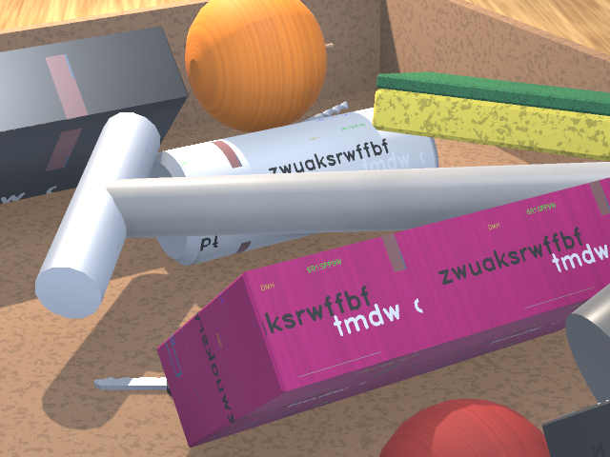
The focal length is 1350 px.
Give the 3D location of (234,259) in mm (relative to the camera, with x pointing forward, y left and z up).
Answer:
(624, 32, -14)

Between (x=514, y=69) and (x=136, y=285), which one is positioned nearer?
(x=136, y=285)

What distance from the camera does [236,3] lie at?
61.9 cm

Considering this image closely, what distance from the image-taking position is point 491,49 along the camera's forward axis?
2.410ft

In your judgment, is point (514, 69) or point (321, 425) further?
point (514, 69)

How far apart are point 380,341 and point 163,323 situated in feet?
0.568

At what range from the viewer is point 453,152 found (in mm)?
743

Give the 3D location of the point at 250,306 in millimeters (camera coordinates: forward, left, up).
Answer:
(407, 17, -23)

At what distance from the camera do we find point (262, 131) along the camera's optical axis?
627mm

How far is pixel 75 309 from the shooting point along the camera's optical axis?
53.5 cm

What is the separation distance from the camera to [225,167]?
599 millimetres

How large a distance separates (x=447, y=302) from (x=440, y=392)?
0.308ft

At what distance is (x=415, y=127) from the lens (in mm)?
580

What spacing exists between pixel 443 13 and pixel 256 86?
0.628ft

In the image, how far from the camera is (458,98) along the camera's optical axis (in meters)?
0.572

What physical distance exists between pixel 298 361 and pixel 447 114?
7.89 inches
